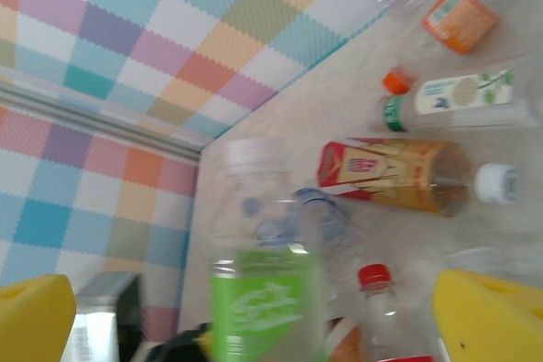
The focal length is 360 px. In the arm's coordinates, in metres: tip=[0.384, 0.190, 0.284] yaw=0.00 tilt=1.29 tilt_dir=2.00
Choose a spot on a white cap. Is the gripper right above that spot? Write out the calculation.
White cap: at (497, 181)
Going straight down, the gripper lands: right of the image
Offset right in the image ≈ -0.006 m
Offset up in the image ≈ 0.108 m
Image right, in the arm's axes = (cos(yaw), sin(yaw)) = (cos(0.00), sin(0.00)) = (1.000, 0.000)
Image up, in the arm's axes = (-sin(yaw), cos(yaw)) = (0.000, 1.000)
Move = offset right · image right + offset up · image up = -0.006 · (1.000, 0.000) + 0.108 · (0.000, 1.000) = (-0.006, 0.108) m
Target = tip + move = (0.384, 0.190) + (-0.006, 0.108) = (0.378, 0.298) m
Distance to move = √((-0.006)² + 0.108²) = 0.108 m
Lined up (within 0.02 m)? 0.108 ≥ 0.02, so no
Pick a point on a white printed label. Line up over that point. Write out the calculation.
White printed label: at (479, 90)
Going straight down, the gripper lands: right of the image
Offset right in the image ≈ 0.014 m (measured in the arm's xy plane; from this camera angle, the point appears left of the landing spot)
Offset up in the image ≈ 0.175 m
Image right, in the arm's axes = (cos(yaw), sin(yaw)) = (cos(0.00), sin(0.00)) = (1.000, 0.000)
Image up, in the arm's axes = (-sin(yaw), cos(yaw)) = (0.000, 1.000)
Move = offset right · image right + offset up · image up = 0.014 · (1.000, 0.000) + 0.175 · (0.000, 1.000) = (0.014, 0.175) m
Target = tip + move = (0.384, 0.190) + (0.014, 0.175) = (0.398, 0.365) m
Distance to move = √(0.014² + 0.175²) = 0.176 m
Lined up before moving (within 0.02 m)? 0.176 ≥ 0.02, so no
